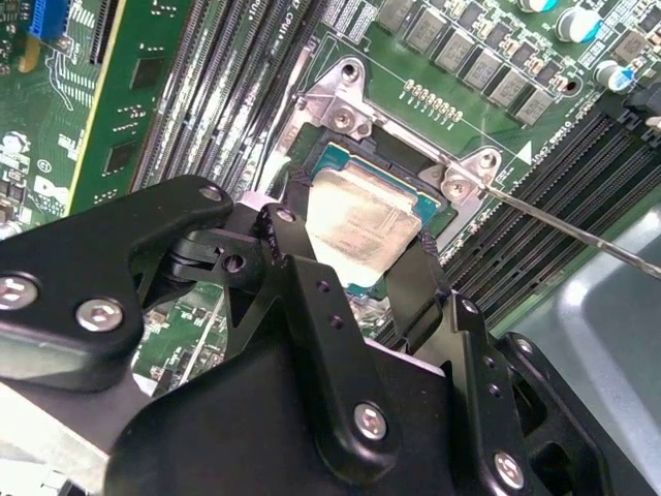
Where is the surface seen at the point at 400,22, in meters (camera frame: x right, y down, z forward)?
(0.020, -0.063, 0.114)

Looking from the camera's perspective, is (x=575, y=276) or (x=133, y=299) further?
(x=575, y=276)

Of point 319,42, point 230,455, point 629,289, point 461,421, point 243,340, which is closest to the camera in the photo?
point 230,455

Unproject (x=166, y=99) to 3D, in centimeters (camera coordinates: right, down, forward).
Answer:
(-5.3, -4.8, 13.4)

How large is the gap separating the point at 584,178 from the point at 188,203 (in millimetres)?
129

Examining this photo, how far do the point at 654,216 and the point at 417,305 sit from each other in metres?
0.099

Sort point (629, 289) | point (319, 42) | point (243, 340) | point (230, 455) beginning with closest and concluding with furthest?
point (230, 455), point (243, 340), point (319, 42), point (629, 289)

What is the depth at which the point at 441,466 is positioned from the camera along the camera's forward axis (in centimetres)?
6.9

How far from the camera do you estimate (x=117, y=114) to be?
0.116 metres

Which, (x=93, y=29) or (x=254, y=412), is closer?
(x=254, y=412)

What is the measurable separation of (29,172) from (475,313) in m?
0.168

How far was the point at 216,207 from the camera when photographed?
0.099 metres

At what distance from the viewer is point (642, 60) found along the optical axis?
0.121m

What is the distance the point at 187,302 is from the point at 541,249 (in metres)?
0.153

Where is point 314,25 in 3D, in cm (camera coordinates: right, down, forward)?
(-0.4, -6.6, 12.1)

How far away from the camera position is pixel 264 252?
0.103 m

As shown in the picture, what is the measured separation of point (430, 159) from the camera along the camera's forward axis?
14.2 cm

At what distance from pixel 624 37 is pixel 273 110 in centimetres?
10.7

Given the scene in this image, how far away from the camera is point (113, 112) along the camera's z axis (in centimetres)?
11.3

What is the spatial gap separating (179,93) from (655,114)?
0.466 ft

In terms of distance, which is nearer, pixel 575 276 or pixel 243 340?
pixel 243 340

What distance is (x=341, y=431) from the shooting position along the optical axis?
0.190ft

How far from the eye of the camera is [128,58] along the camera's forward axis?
4.13 inches
